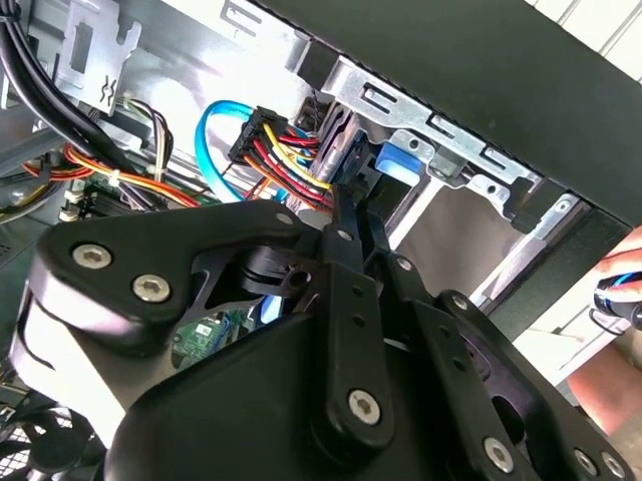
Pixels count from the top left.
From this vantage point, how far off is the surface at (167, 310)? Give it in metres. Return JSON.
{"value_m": 0.069}

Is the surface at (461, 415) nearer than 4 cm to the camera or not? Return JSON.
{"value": false}

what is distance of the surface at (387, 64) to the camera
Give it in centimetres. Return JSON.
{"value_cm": 11.6}

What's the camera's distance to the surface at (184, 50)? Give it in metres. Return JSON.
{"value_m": 0.272}

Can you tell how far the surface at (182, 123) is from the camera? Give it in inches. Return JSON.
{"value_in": 11.7}

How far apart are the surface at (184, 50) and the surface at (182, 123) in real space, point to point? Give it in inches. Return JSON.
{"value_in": 2.0}

